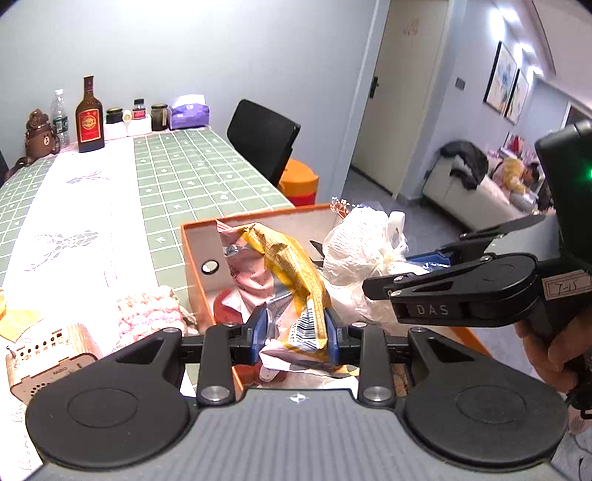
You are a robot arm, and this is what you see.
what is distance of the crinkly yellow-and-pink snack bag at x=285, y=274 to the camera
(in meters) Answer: Measured from the camera, the crinkly yellow-and-pink snack bag at x=285, y=274 is 0.152 m away.
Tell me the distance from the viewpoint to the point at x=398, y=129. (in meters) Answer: The distance from the camera to the point at x=398, y=129 comes out to 2.307 m.
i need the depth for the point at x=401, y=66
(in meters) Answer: The distance between the lens and the point at x=401, y=66 is 2.070 m.
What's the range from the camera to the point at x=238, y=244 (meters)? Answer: The photo places the point at x=238, y=244 at a depth of 0.162 m.
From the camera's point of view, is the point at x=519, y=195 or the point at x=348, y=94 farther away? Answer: Of the pair the point at x=348, y=94 and the point at x=519, y=195, the one farther out is the point at x=519, y=195.
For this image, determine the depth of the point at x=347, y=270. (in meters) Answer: In camera coordinates, the point at x=347, y=270 has a depth of 0.227 m.
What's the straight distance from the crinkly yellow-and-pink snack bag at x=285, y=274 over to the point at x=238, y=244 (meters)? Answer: The crinkly yellow-and-pink snack bag at x=285, y=274 and the point at x=238, y=244 are 0.034 m apart.
